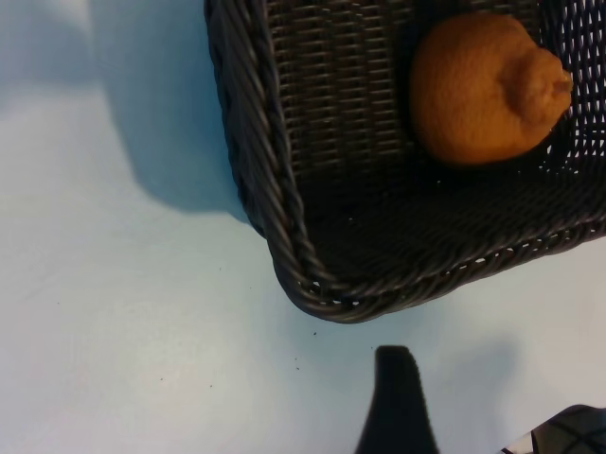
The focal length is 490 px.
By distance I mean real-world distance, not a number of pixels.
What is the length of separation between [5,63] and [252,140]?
111 mm

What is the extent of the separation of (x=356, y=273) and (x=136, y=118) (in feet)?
0.413

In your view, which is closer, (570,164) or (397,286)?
(397,286)

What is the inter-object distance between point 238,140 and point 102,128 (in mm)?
62

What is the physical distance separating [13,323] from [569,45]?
346 millimetres

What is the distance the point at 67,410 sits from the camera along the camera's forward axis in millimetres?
232

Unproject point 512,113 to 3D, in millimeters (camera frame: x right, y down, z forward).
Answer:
(104, -52, 252)

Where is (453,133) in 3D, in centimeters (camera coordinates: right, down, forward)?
(7.7, -4.3, 26.3)

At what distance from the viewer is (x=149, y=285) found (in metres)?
0.244

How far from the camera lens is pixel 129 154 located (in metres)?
0.232

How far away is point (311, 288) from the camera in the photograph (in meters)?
0.192

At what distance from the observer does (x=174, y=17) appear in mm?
235

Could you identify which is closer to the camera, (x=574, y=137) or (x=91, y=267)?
(x=91, y=267)

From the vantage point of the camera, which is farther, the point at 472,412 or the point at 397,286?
the point at 472,412

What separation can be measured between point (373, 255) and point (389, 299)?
0.087ft

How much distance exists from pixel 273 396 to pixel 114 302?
0.108 m

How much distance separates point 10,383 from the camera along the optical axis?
21.9 centimetres

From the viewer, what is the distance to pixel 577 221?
244 millimetres

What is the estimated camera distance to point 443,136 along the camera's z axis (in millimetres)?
267

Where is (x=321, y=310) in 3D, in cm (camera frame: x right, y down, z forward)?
(0.5, 3.8, 19.5)

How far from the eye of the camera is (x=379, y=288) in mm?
205
